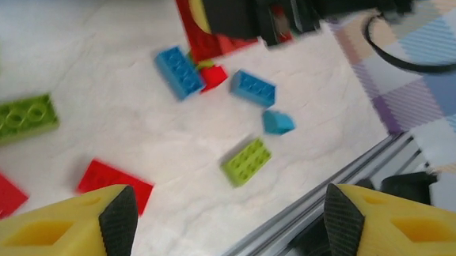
Input: How far does the legos sit to either side of the jaws in inches?
Output: 1.0 in to the right.
Input: How far forward must the end effector still travel before its fingertips draw level with the legos in inches?
Output: About 9.2 in.
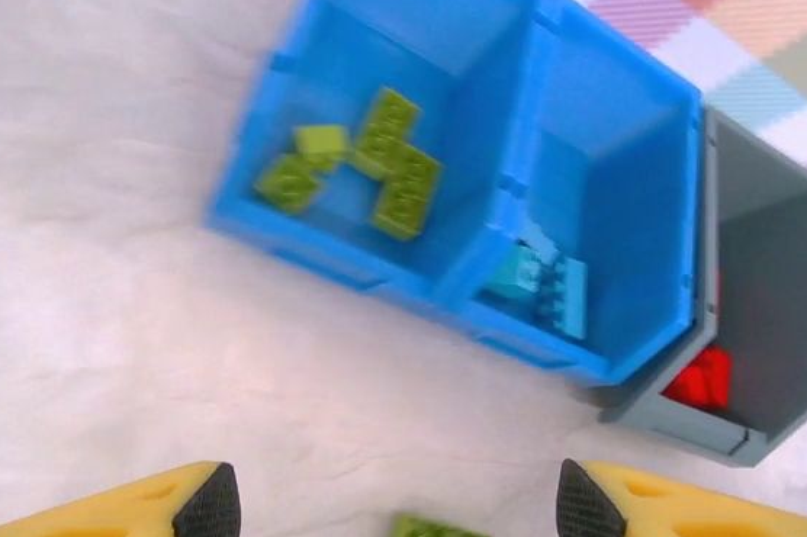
Input: How far does the blue bin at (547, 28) sit to either side of the jaws in inches?
Output: 4.2 in to the right.
Input: How far forward must the end effector still travel before its fingertips draw level with the blue bin in inches?
Output: About 14.0 in.
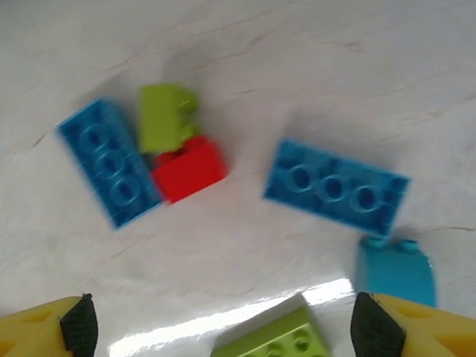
Input: How far does the longer blue brick at (335, 186) sit to either side of the jaws in inches?
Output: 2.2 in to the right.
Input: How far forward must the end effector still travel before its fingertips draw level with the longer blue brick at (335, 186) in inches?
Output: About 3.7 in.
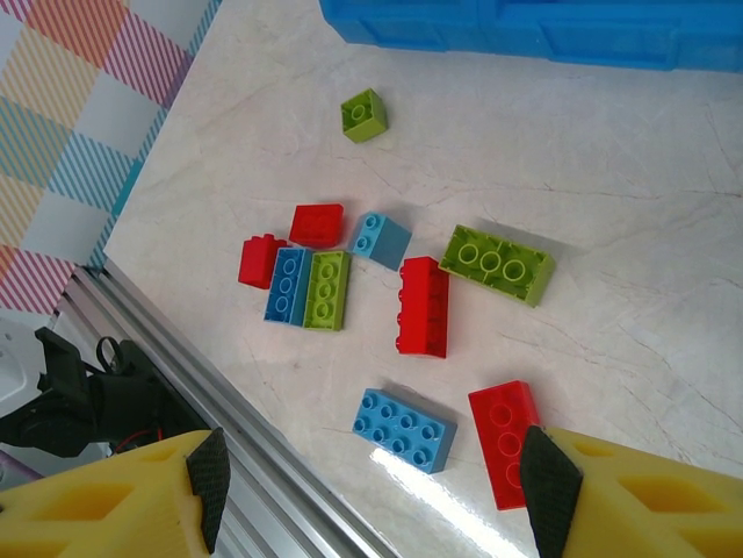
Input: How far does the red brick at (506, 442) sit to either side of the jaws in inches?
Output: 3.0 in to the right.
Input: How far forward must the end effector still travel before its fingertips draw level with the aluminium rail in inches?
Output: About 9.3 in.
